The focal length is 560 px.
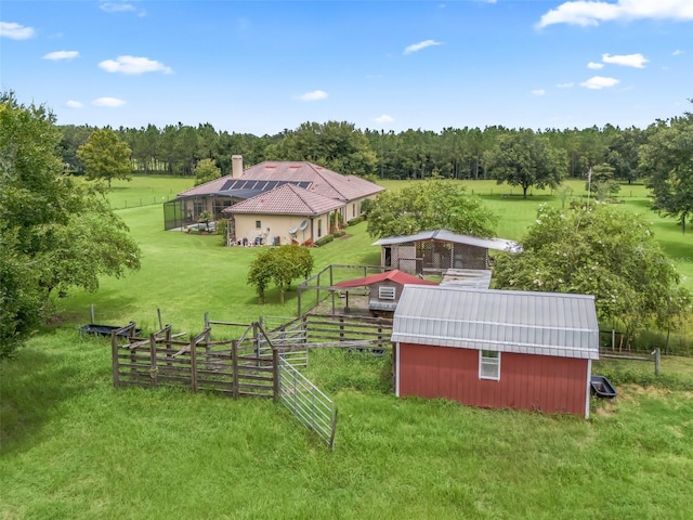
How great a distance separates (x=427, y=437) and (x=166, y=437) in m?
5.70

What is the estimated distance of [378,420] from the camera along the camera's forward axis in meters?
12.8

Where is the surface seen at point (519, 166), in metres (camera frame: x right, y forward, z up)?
(21.79, 70.38, 11.82)

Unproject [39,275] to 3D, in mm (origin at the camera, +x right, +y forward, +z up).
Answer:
(-7202, 13086, -368)

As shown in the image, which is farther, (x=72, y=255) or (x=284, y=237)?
(x=284, y=237)

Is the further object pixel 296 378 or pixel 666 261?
pixel 666 261

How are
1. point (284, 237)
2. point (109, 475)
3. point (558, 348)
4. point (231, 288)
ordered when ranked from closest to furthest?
point (109, 475) < point (558, 348) < point (231, 288) < point (284, 237)

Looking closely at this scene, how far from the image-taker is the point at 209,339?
17750 millimetres

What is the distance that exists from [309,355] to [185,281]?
13365 millimetres

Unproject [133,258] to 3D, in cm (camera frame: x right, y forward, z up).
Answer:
(-919, 2408, 7)

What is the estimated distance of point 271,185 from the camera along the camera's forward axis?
49.6 metres

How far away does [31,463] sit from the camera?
446 inches

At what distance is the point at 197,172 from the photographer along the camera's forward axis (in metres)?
64.0

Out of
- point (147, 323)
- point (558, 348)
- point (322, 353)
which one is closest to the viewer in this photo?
point (558, 348)

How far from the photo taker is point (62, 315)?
75.2 feet

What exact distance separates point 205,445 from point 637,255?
48.4 feet

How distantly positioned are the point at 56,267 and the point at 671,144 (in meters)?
36.0

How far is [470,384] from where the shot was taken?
14.0 m

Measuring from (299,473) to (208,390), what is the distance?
4793 millimetres

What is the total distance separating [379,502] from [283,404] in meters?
4.62

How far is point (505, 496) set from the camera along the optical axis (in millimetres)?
9977

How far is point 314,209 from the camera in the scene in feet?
129
